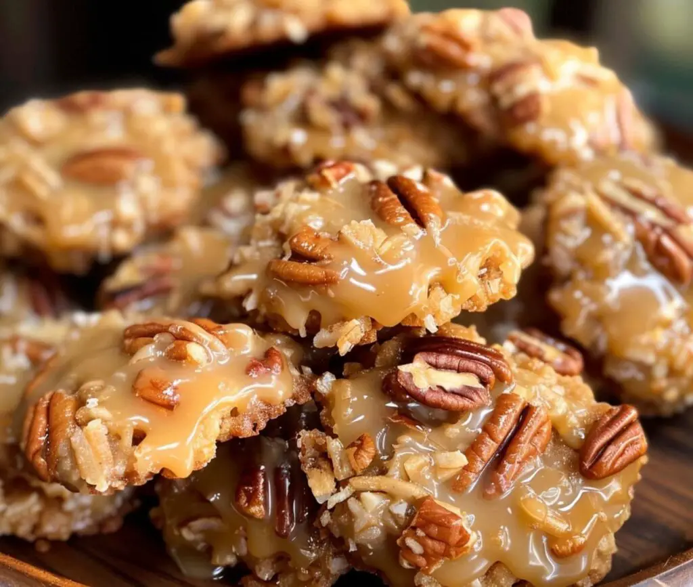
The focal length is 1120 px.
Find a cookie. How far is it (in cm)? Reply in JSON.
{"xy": [374, 253], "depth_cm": 20.9}
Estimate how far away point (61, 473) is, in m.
0.207
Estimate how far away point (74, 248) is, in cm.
26.9
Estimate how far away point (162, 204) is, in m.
0.280
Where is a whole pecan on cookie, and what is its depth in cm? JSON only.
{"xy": [448, 374], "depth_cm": 21.1}
